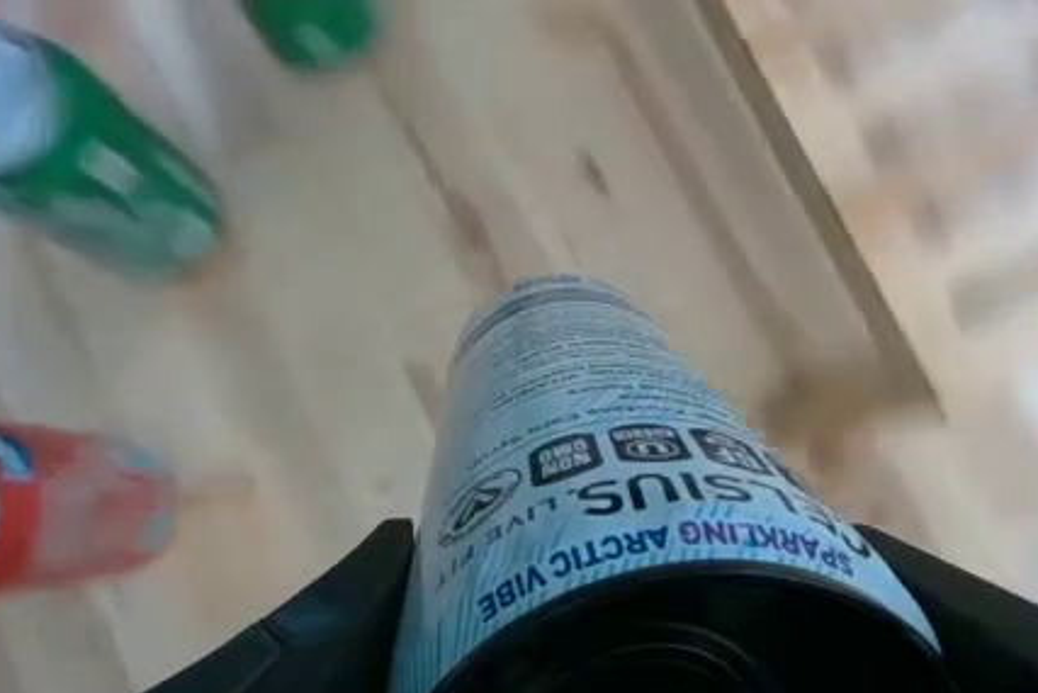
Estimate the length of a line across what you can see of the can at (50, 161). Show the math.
Real size ≈ 5.9 cm
Edges: (21, 220), (94, 74)
Apparent size = √((94 − 21)² + (220 − 74)²) = 163 px
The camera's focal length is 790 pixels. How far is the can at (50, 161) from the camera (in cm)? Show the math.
Depth = focal length × real size ÷ apparent size = 790 × 5.9 ÷ 163 = 28.6 cm
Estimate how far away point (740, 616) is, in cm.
6.7
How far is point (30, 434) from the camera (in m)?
0.28
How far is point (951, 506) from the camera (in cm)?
38.5
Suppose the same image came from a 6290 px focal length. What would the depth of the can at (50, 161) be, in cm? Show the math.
Depth = focal length × real size ÷ apparent size = 6290 × 5.9 ÷ 163 = 227.7 cm
